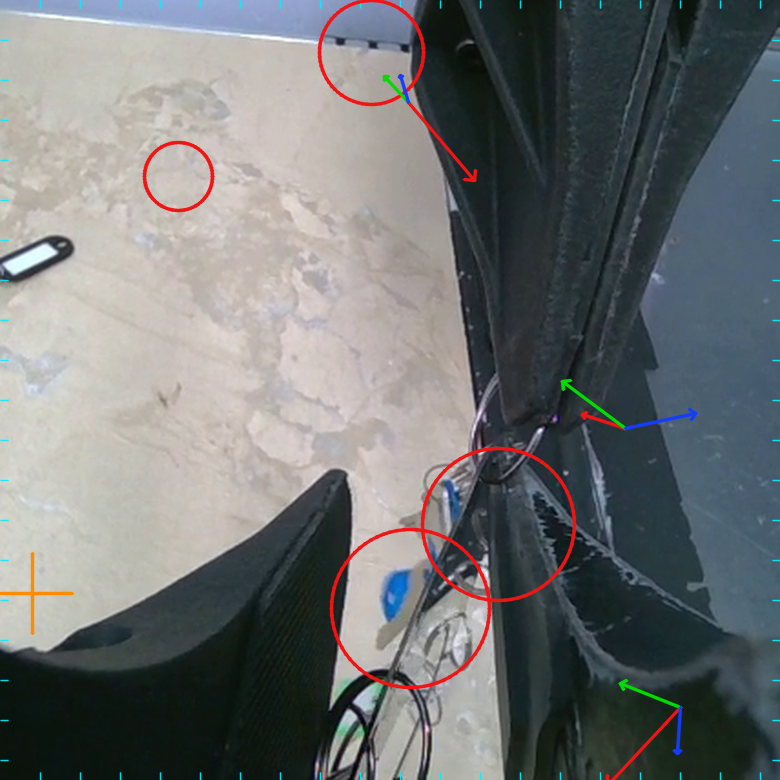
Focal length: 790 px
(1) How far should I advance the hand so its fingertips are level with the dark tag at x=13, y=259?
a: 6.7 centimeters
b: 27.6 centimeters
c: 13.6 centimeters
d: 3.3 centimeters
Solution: b: 27.6 centimeters
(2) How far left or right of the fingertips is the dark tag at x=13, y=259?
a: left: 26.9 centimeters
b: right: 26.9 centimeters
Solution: a: left: 26.9 centimeters
